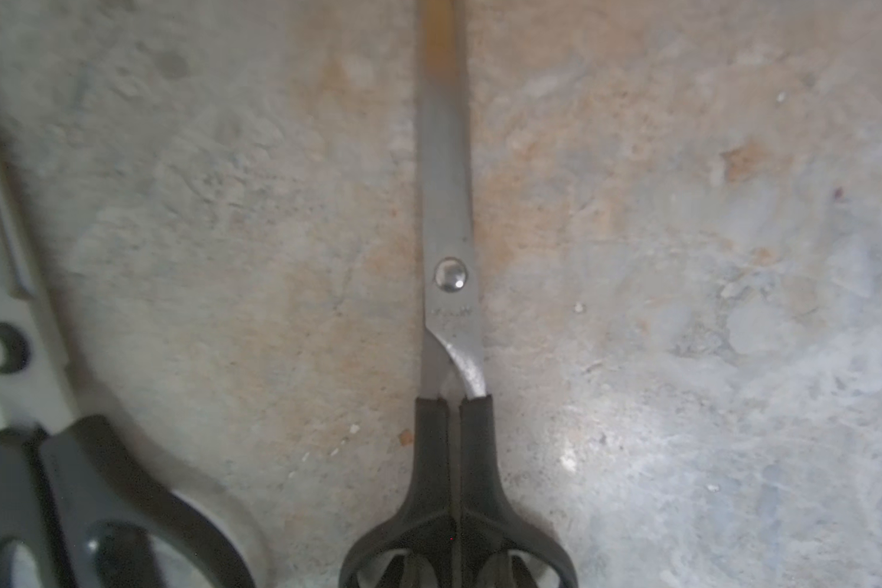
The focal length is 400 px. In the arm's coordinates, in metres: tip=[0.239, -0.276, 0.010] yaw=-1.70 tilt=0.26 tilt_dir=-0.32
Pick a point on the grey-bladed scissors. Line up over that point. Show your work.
Grey-bladed scissors: pixel (451, 316)
Going straight down, the gripper lands at: (464, 559)
Gap right in the image ≈ -0.002 m
Gap up in the image ≈ 0.055 m
Image right, in the arm's axes = (cos(yaw), sin(yaw)) = (cos(-1.70), sin(-1.70)) = (-0.129, -0.992)
Image up, in the arm's axes = (-sin(yaw), cos(yaw)) = (0.992, -0.129)
Move = gap right × image right + gap up × image up = -0.002 × (-0.129, -0.992) + 0.055 × (0.992, -0.129) = (0.055, -0.005) m
New position = tip + move = (0.239, -0.276) + (0.055, -0.005) = (0.294, -0.281) m
Distance to move = √(0.055² + (-0.005)²) = 0.055 m
Lined up to begin with (within 0.02 m)? 0.055 ≥ 0.02, so no
